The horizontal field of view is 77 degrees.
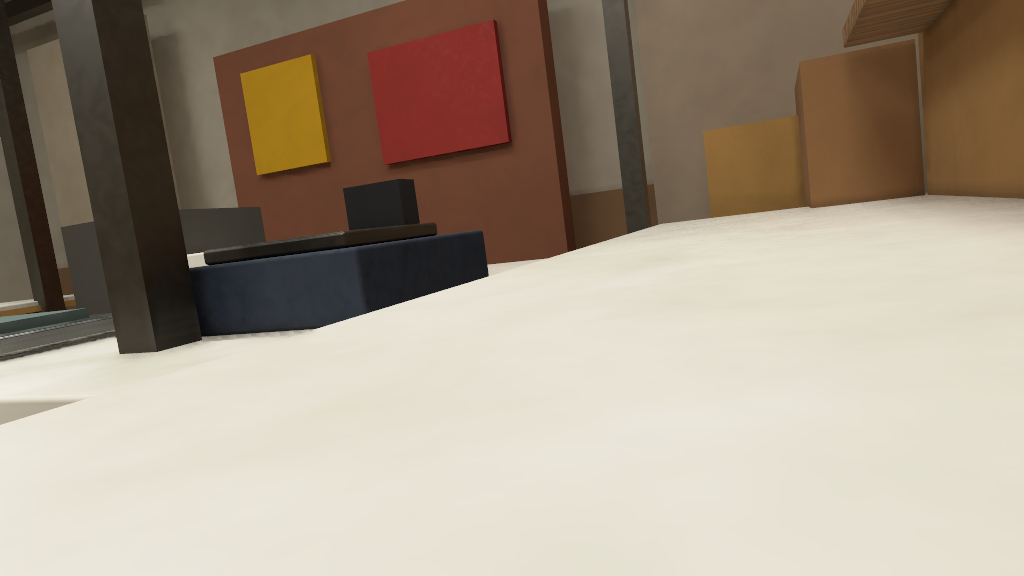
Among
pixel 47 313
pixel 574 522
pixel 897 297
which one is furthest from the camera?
pixel 47 313

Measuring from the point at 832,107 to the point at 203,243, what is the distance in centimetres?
272.8

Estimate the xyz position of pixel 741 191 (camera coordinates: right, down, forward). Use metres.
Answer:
(1.175, -0.494, 3.302)

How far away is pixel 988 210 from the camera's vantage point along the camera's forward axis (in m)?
1.300

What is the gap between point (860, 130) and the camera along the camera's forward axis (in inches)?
100.18

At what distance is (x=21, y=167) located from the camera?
13.971 ft

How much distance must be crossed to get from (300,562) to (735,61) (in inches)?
165.34

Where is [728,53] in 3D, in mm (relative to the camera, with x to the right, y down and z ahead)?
(1307, -1415, 3892)

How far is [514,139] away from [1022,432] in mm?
4280

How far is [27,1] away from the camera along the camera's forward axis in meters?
6.014

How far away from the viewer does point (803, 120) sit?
2.673 m

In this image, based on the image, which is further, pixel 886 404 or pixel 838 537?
pixel 886 404

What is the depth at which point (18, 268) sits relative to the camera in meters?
6.773

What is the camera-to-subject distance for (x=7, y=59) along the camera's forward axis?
4.232m

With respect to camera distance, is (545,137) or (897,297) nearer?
(897,297)

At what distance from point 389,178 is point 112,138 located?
3459 millimetres

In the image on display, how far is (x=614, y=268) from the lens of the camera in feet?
3.576

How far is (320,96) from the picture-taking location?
4.900 meters

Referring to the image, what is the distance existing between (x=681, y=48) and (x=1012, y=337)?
4007mm

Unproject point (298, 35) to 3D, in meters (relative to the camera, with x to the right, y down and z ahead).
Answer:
(-1.625, -1.922, 4.908)

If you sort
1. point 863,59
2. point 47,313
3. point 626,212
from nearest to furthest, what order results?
point 47,313 < point 863,59 < point 626,212

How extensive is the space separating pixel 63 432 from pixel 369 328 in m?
0.343

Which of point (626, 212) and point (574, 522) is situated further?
point (626, 212)
